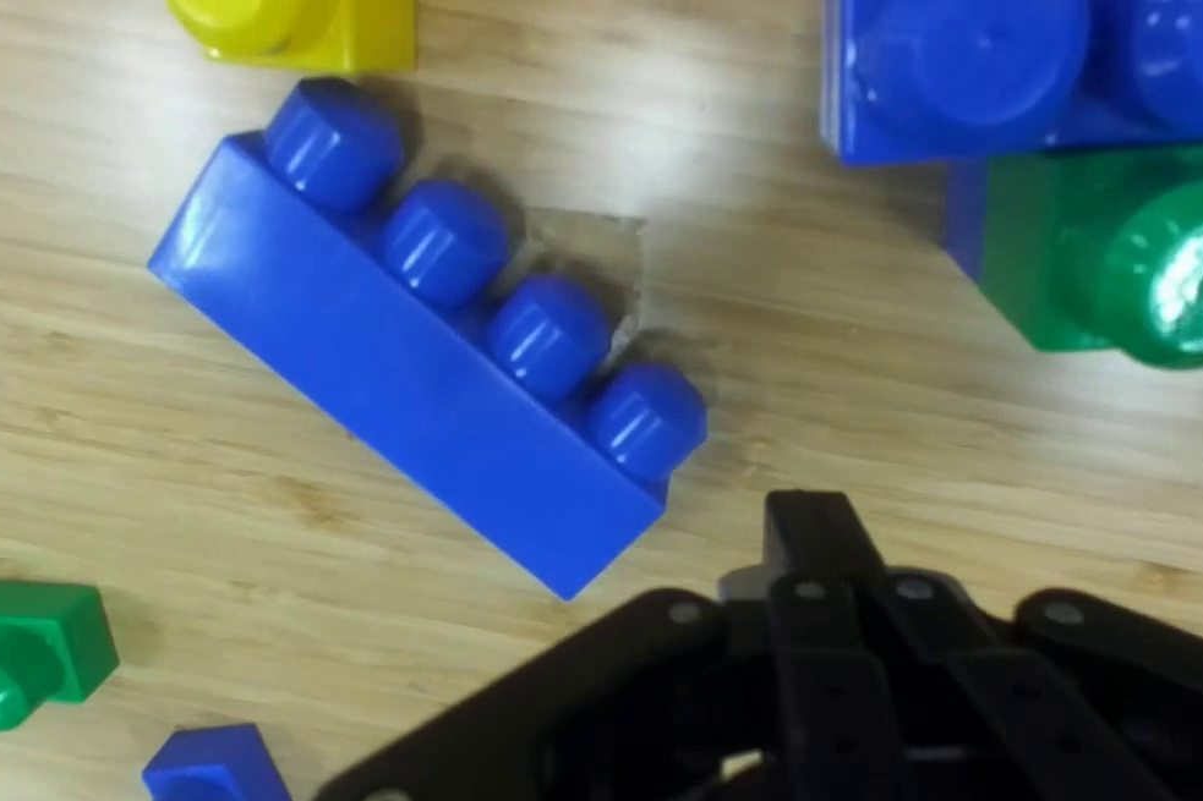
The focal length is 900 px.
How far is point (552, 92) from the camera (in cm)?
20.8
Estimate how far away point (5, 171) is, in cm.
22.9
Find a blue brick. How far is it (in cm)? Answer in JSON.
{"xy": [340, 283], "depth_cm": 20.0}
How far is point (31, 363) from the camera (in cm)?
25.0
